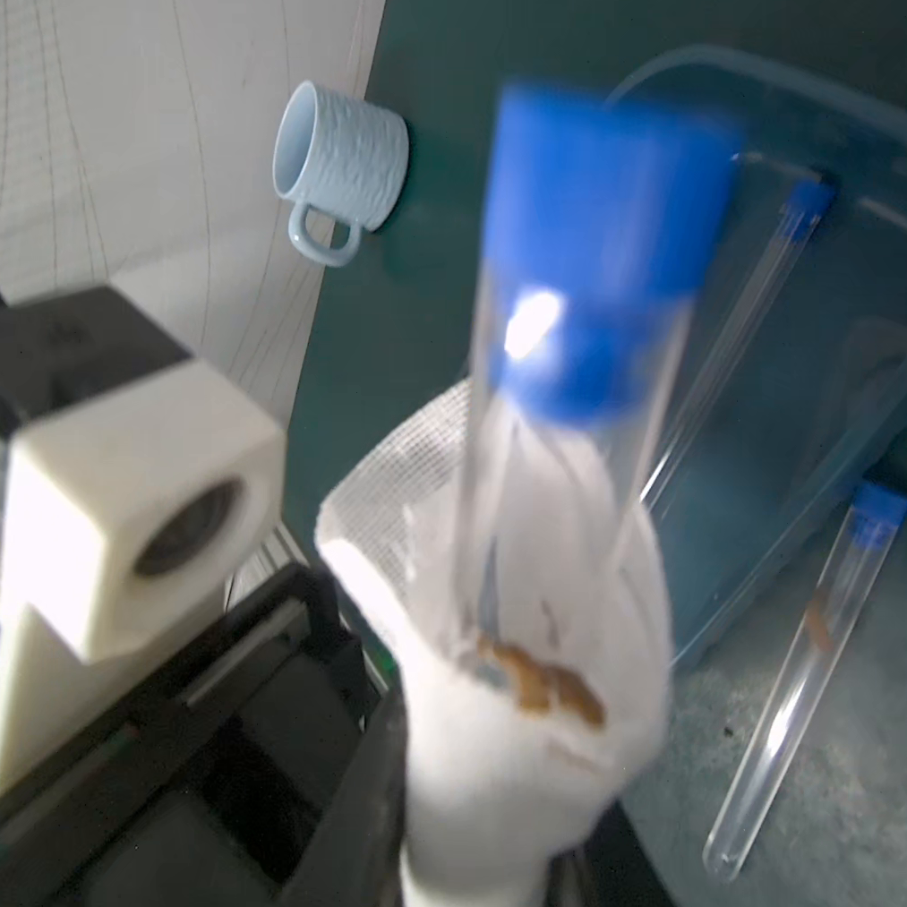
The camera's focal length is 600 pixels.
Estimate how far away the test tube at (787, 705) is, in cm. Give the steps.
Actual span ≈ 16.3 cm
Edges: (710, 874), (887, 489)
Apparent span = √((887 − 710)² + (874 − 489)²) = 424 px
Depth = focal length × actual span ÷ apparent span = 600 × 16.3 ÷ 424 = 23.1 cm
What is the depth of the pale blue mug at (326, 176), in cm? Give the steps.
Actual span ≈ 11.1 cm
Edges: (273, 157), (395, 201)
Apparent span = √((395 − 273)² + (201 − 157)²) = 130 px
Depth = focal length × actual span ÷ apparent span = 600 × 11.1 ÷ 130 = 51.2 cm
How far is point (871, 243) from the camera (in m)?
0.232
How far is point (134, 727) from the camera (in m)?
0.099
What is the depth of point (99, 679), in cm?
9.7
